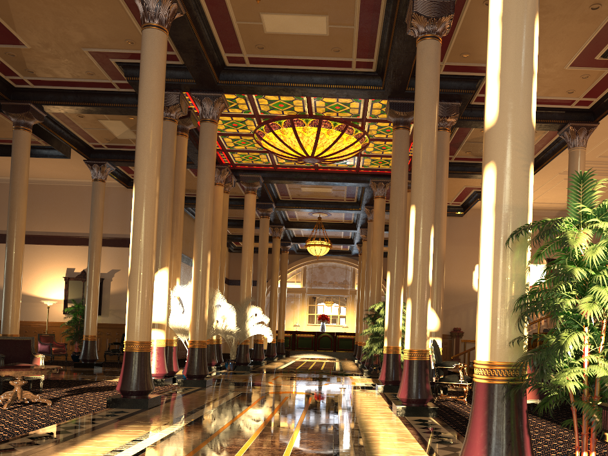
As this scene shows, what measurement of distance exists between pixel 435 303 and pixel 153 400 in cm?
584

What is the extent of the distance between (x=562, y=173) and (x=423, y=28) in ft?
35.3

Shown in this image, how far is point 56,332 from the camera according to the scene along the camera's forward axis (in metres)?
19.8

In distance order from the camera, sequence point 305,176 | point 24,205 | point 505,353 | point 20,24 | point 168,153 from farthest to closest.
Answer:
point 305,176
point 24,205
point 168,153
point 20,24
point 505,353

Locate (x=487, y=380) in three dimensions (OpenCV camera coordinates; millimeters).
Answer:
(1246, 1011, 3579)

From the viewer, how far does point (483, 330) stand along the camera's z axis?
369 centimetres

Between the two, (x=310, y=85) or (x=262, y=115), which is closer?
(x=310, y=85)

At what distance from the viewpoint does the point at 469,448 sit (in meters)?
3.54

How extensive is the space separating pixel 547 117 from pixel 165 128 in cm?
812

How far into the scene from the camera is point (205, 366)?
36.5ft

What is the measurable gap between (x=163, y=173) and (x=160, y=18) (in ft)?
12.3

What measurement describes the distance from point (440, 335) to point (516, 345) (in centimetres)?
759

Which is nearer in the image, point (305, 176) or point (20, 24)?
point (20, 24)

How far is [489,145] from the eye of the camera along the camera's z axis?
3.95 meters

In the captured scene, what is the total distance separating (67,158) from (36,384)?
802 centimetres

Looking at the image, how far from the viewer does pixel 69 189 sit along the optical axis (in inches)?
819

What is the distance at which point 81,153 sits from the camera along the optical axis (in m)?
16.5

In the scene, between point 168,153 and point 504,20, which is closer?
point 504,20

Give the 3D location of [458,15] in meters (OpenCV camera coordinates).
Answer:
(2.42, -3.31, 9.39)

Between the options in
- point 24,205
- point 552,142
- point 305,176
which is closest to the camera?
point 24,205

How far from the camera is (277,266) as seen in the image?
80.8 ft

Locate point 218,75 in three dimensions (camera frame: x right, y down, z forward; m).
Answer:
(-1.65, -2.86, 11.57)

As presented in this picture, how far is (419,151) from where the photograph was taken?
26.6 feet
